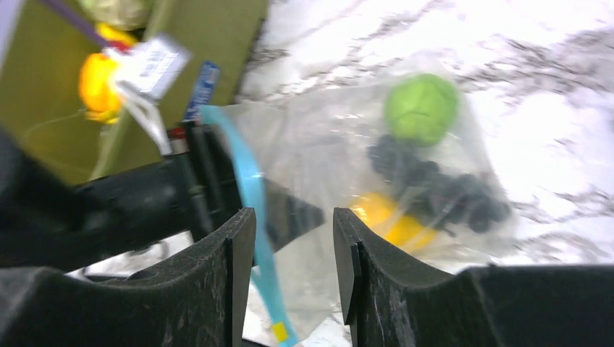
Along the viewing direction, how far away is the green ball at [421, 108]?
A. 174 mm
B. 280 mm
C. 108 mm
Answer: B. 280 mm
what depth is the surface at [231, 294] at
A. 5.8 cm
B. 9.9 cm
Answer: B. 9.9 cm
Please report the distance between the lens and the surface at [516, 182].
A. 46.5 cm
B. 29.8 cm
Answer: B. 29.8 cm
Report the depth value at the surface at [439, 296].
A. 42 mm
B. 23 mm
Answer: A. 42 mm
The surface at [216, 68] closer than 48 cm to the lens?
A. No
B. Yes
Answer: B. Yes
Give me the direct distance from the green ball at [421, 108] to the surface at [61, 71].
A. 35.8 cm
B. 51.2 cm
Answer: B. 51.2 cm
